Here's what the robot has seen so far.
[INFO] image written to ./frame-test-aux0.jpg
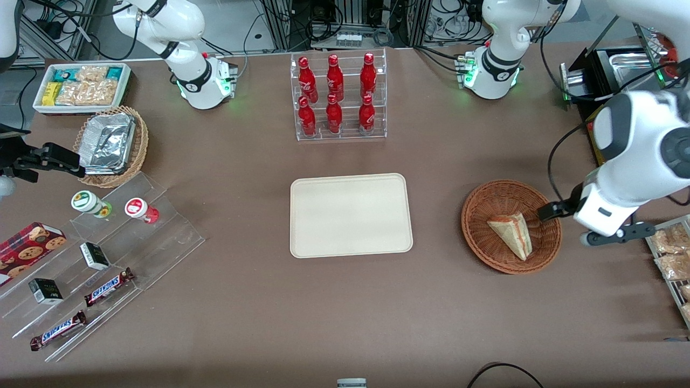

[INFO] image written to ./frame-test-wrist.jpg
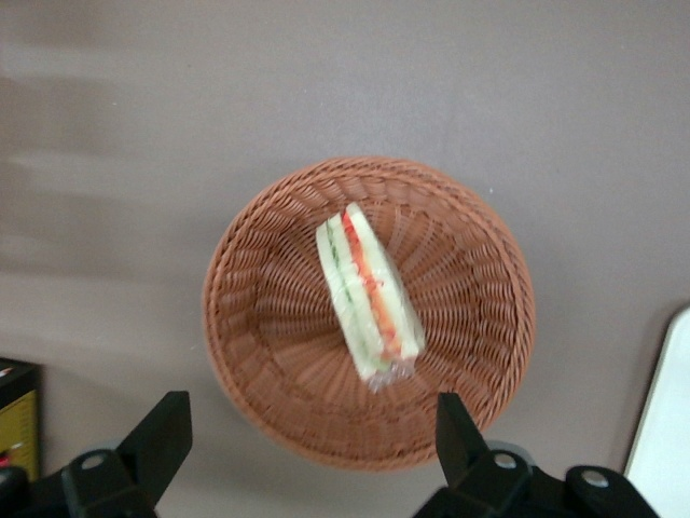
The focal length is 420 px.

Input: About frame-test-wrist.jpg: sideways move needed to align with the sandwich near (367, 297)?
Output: right: 2.8 centimetres
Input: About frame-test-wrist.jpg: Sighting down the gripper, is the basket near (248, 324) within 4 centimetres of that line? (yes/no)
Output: no
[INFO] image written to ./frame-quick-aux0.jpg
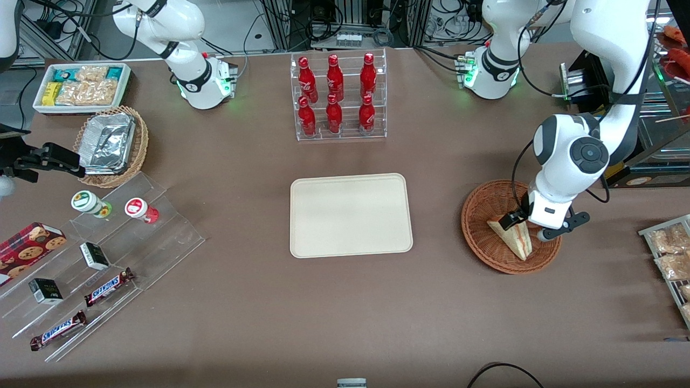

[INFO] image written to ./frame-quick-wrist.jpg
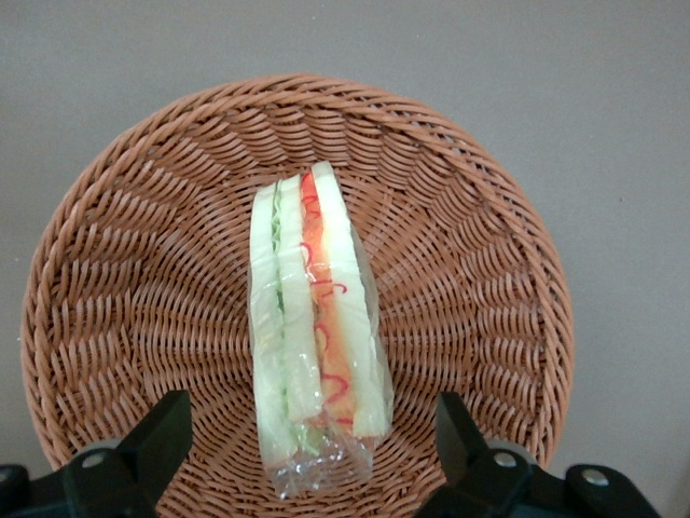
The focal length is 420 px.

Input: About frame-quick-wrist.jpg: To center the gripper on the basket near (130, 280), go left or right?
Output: left
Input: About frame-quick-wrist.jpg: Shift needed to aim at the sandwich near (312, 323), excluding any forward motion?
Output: left: 0.2 centimetres and up: 2.9 centimetres
